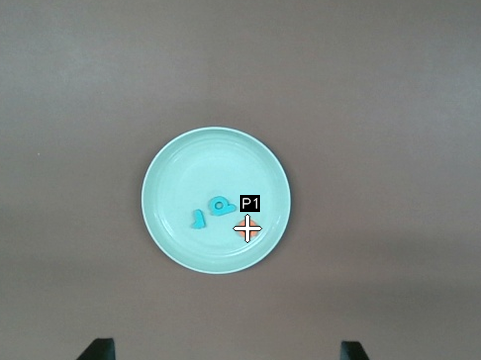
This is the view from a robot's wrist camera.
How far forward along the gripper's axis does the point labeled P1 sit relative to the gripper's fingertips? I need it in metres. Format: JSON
{"estimate_m": 0.371}

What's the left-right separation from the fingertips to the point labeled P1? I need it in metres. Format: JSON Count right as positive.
{"right_m": 0.002}

